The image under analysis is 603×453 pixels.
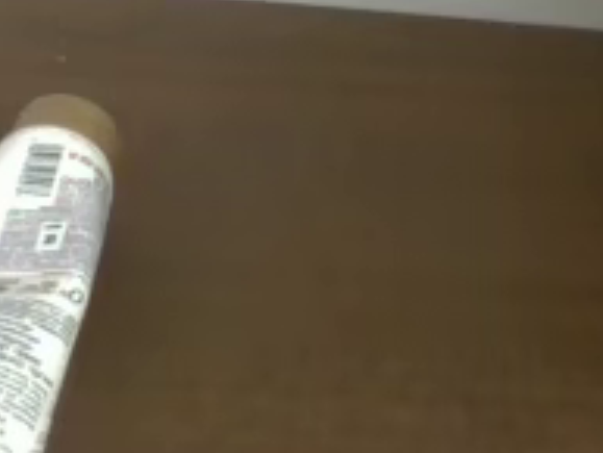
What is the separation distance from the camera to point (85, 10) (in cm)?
58.0

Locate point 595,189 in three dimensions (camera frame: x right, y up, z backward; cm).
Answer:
(13.9, 2.0, -51.3)

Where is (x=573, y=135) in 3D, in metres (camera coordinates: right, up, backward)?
(0.141, 0.049, -0.558)

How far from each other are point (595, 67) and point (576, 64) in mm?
11

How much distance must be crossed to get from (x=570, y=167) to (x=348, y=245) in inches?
5.93

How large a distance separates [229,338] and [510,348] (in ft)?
0.35

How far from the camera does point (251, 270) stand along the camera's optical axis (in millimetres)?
408

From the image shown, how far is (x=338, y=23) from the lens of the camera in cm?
63.0

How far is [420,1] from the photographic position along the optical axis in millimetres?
671

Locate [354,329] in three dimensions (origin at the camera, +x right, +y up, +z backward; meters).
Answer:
(0.018, -0.037, -0.391)

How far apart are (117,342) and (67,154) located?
0.07 meters

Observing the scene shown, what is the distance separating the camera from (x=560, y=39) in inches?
26.48

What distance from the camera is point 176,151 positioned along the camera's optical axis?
0.47 meters

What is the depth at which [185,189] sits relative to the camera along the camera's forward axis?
44.8cm

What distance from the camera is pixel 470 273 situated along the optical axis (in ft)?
1.43

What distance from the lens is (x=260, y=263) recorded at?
41.3 cm
